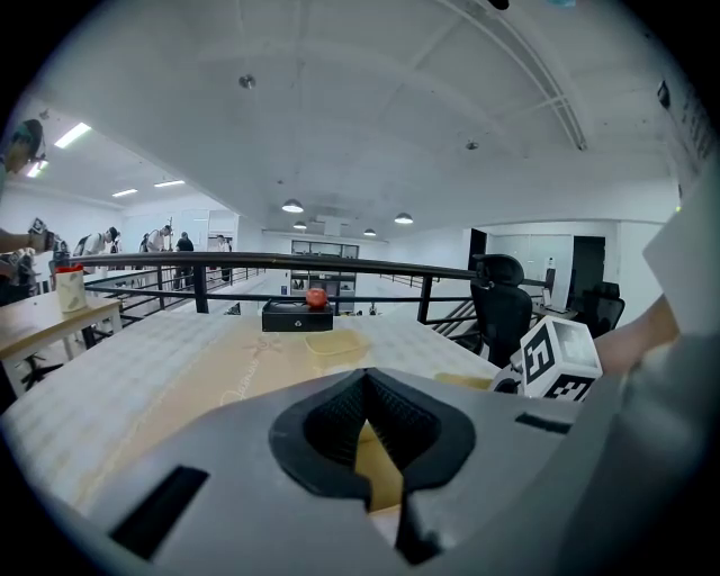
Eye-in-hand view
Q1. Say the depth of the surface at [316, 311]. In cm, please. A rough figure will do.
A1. I'd estimate 60 cm.

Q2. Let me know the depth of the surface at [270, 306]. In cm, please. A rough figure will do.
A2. Around 58 cm.

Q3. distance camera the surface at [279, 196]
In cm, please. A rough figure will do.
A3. About 467 cm.

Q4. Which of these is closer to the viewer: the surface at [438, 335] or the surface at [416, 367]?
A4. The surface at [416, 367].

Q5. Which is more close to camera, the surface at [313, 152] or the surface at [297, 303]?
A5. Going with the surface at [297, 303].

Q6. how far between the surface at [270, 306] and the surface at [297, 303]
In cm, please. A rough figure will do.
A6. I get 11 cm.

